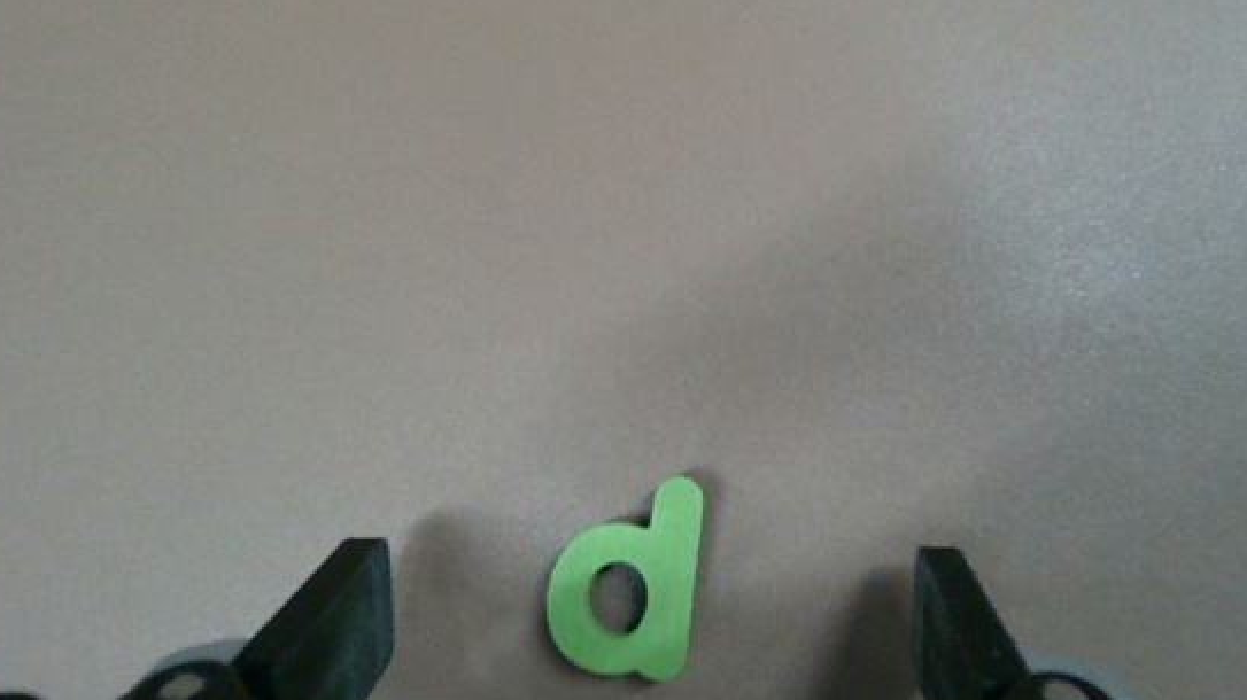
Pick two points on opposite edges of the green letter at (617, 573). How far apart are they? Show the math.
Physical span: about 2.4 cm
Edges: (557, 566), (694, 582)
Span in pixels = sqrt((694 - 557)^2 + (582 - 566)^2) = 138 px
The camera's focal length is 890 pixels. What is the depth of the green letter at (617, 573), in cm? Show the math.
Depth = focal length * physical span / span in pixels = 890 * 2.4 / 138 = 15.5 cm
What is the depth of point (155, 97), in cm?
18.6
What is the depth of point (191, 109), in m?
0.185
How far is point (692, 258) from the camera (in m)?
0.172
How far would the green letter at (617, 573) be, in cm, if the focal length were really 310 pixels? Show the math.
Depth = focal length * physical span / span in pixels = 310 * 2.4 / 138 = 5.4 cm
